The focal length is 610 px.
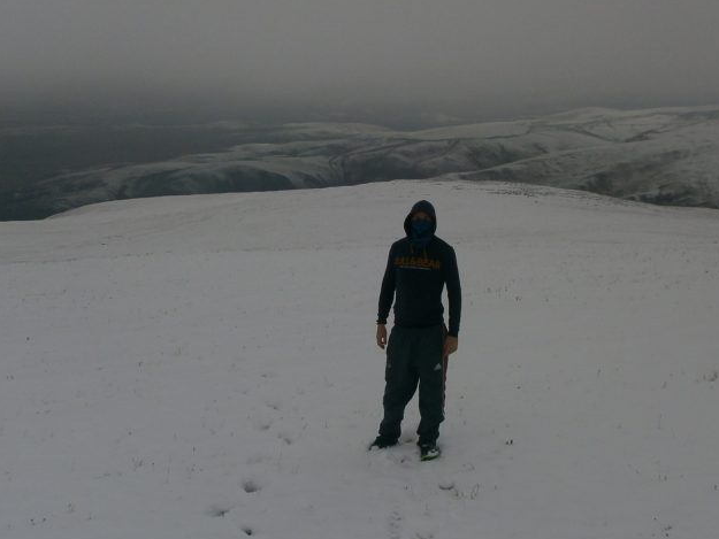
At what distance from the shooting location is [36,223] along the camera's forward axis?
62791 millimetres

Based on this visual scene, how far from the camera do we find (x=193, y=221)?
5367cm

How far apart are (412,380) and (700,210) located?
206 feet

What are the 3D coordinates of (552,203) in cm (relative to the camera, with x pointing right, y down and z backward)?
(1642, -556, -5060)

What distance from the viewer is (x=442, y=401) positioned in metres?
8.98

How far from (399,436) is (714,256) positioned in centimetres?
2233

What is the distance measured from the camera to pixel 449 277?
8.49 metres

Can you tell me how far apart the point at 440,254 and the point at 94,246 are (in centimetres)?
4408

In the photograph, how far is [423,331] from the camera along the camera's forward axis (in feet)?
28.9

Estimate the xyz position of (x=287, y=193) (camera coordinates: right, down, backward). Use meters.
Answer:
(-7.75, -8.26, -66.12)

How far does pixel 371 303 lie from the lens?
19.4 meters

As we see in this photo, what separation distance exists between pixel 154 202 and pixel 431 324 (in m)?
76.7

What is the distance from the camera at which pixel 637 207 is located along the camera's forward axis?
5910 centimetres

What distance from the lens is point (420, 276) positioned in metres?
8.61

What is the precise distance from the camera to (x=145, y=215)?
203ft

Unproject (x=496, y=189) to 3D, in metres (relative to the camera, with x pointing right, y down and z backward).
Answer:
(13.53, -7.96, -59.09)
